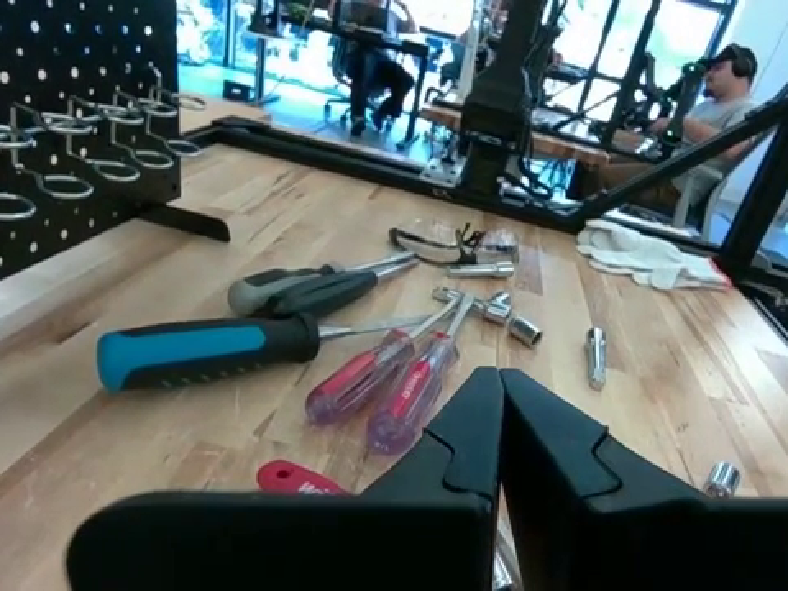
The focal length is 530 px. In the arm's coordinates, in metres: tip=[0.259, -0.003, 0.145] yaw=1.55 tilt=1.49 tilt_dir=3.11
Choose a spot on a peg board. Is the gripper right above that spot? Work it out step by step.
Peg board: at (33, 51)
Going straight down, the gripper lands: below the image
Gap right in the image ≈ -0.261 m
Gap up in the image ≈ 0.243 m
Image right, in the arm's axes = (cos(yaw), sin(yaw)) = (cos(1.55), sin(1.55)) = (0.021, 1.000)
Image up, in the arm's axes = (-sin(yaw), cos(yaw)) = (-1.000, 0.021)
Move = gap right × image right + gap up × image up = -0.261 × (0.021, 1.000) + 0.243 × (-1.000, 0.021) = (-0.248, -0.256) m
New position = tip + move = (0.259, -0.003) + (-0.248, -0.256) = (0.011, -0.259) m
Distance to move = √((-0.248)² + (-0.256)²) = 0.356 m
Lined up (within 0.02 m)? 0.356 ≥ 0.02, so no
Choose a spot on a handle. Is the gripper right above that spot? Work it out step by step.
Handle: at (178, 353)
Going straight down, the gripper lands: below the image
Gap right in the image ≈ -0.139 m
Gap up in the image ≈ 0.162 m
Image right, in the arm's axes = (cos(yaw), sin(yaw)) = (cos(1.55), sin(1.55)) = (0.021, 1.000)
Image up, in the arm's axes = (-sin(yaw), cos(yaw)) = (-1.000, 0.021)
Move = gap right × image right + gap up × image up = -0.139 × (0.021, 1.000) + 0.162 × (-1.000, 0.021) = (-0.165, -0.136) m
New position = tip + move = (0.259, -0.003) + (-0.165, -0.136) = (0.094, -0.139) m
Distance to move = √((-0.165)² + (-0.136)²) = 0.214 m
Lined up (within 0.02 m)? 0.214 ≥ 0.02, so no
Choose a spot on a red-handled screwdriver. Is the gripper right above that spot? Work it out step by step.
Red-handled screwdriver: at (398, 421)
Going straight down, the gripper lands: below the image
Gap right in the image ≈ -0.011 m
Gap up in the image ≈ 0.159 m
Image right, in the arm's axes = (cos(yaw), sin(yaw)) = (cos(1.55), sin(1.55)) = (0.021, 1.000)
Image up, in the arm's axes = (-sin(yaw), cos(yaw)) = (-1.000, 0.021)
Move = gap right × image right + gap up × image up = -0.011 × (0.021, 1.000) + 0.159 × (-1.000, 0.021) = (-0.159, -0.008) m
New position = tip + move = (0.259, -0.003) + (-0.159, -0.008) = (0.100, -0.011) m
Distance to move = √((-0.159)² + (-0.008)²) = 0.159 m
Lined up (within 0.02 m)? 0.159 ≥ 0.02, so no
